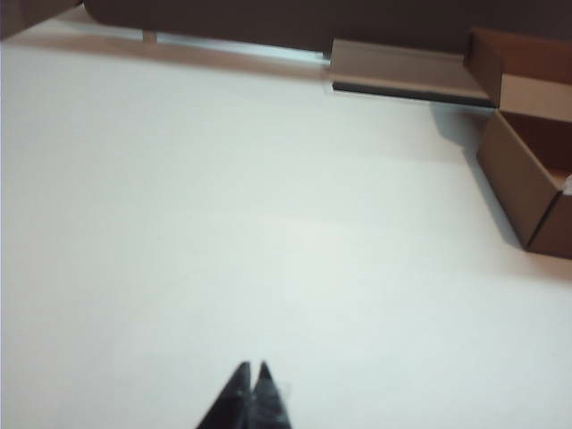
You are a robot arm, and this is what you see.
Please determine how far apart the point at (395, 302) and the low block seen at (402, 66) are. Tell me briefly.
I'd say 53.7 cm.
Please determine how far apart the box seen at (518, 174) and the point at (311, 259) are. Tell me briefly.
I'd say 22.6 cm.
Please determine how far apart the point at (537, 393) and the point at (313, 290) are. Tell me briefly.
I'd say 15.0 cm.
Please determine how far apart the point at (79, 264) and the point at (36, 159) are. Tell me briefly.
I'd say 16.1 cm.
Are the camera and the point at (395, 302) more than 46 cm apart?
No
Estimate the distance between the camera and the box seen at (518, 174). Tell me briefly.
The box seen at (518, 174) sits about 38.9 cm away.
Find out if the low block seen at (402, 66) is farther than 120 cm from the camera
No
